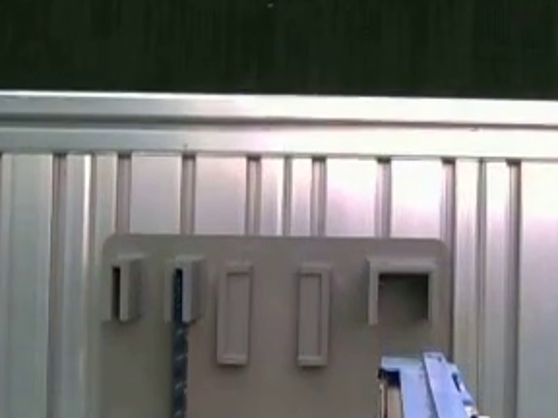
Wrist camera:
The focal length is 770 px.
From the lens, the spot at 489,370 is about 45 centimeters away.
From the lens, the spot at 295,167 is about 47 centimeters away.
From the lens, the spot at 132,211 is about 48 centimeters away.
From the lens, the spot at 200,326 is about 47 centimeters away.
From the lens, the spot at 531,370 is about 45 centimeters away.
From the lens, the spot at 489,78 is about 122 centimeters away.
